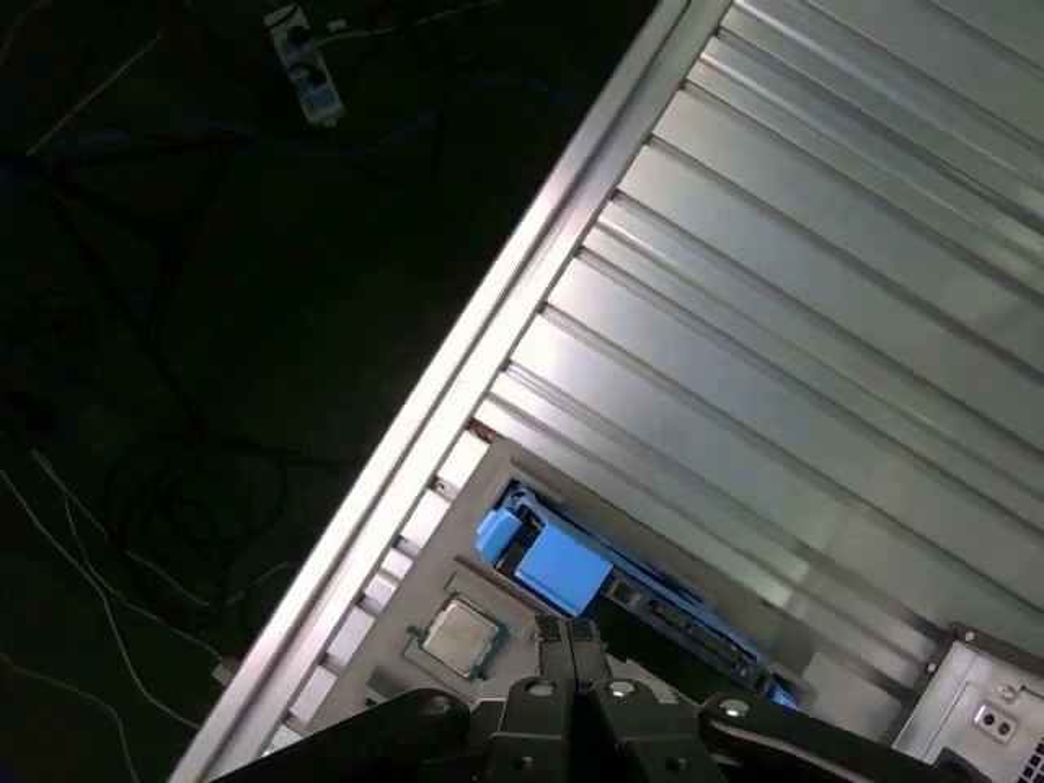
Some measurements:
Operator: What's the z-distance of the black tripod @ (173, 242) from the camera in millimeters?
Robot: I'd say 1207 mm.
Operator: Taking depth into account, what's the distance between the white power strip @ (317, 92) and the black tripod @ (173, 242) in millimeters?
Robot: About 392 mm.
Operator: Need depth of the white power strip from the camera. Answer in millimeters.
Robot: 1205 mm or so.
